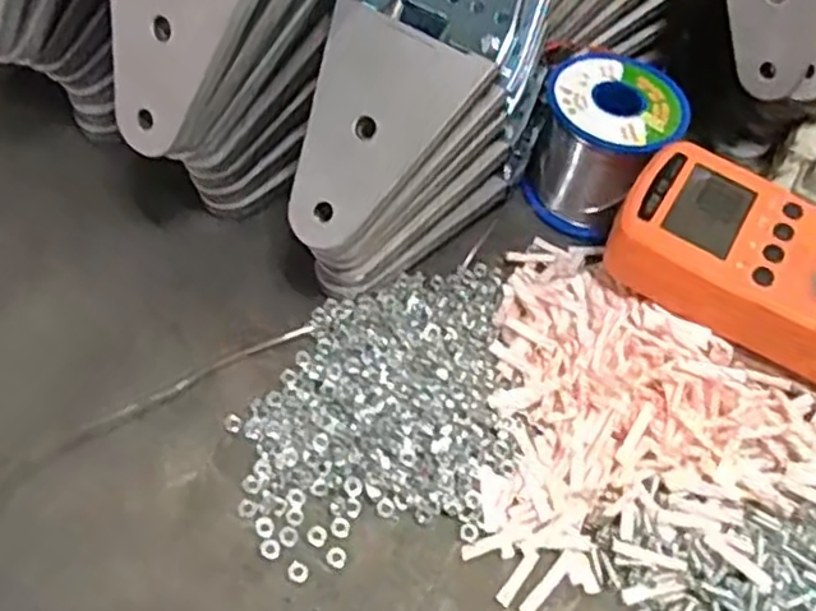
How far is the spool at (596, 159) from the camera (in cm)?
40.6
